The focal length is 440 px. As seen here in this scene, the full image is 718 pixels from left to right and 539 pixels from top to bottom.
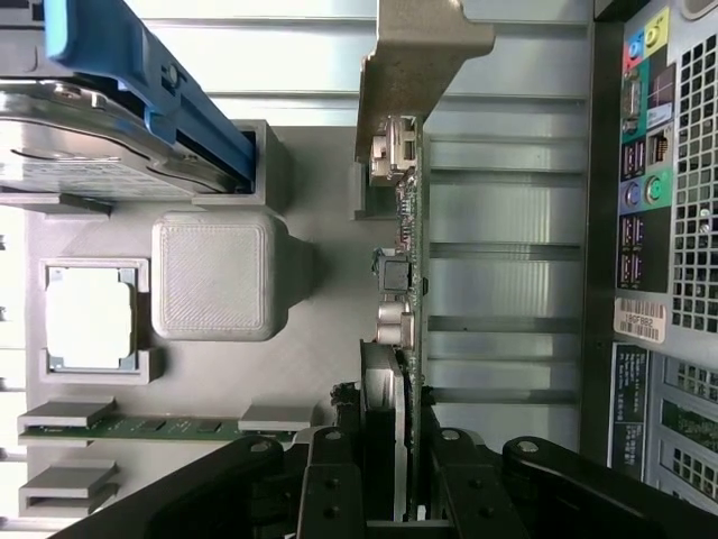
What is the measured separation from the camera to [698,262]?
169mm

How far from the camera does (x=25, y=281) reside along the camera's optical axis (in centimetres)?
23.7

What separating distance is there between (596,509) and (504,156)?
0.189 m

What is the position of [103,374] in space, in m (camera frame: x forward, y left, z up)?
(0.226, 0.131, -0.051)

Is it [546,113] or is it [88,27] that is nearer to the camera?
[88,27]

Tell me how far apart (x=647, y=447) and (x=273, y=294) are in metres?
0.226

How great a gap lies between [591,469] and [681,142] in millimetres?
155

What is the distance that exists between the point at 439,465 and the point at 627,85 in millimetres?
211

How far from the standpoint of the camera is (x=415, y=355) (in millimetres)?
124

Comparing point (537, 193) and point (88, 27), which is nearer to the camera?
point (88, 27)

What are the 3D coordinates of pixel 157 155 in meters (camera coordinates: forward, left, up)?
(0.131, 0.060, 0.036)

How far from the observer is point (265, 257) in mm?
96

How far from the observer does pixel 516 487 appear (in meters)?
0.099

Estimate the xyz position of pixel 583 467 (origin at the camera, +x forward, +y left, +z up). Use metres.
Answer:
(0.093, -0.048, -0.041)

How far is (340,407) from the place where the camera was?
0.133 m

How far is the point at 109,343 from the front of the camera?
0.730ft

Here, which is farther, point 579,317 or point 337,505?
point 579,317

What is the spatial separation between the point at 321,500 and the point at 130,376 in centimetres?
18.4

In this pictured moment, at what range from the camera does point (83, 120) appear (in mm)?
100

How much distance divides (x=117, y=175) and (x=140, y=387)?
5.14 inches

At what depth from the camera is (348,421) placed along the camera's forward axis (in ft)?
0.394

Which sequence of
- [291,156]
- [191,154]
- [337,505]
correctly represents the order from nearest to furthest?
1. [337,505]
2. [191,154]
3. [291,156]

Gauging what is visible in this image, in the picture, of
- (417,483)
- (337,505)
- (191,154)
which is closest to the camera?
(337,505)
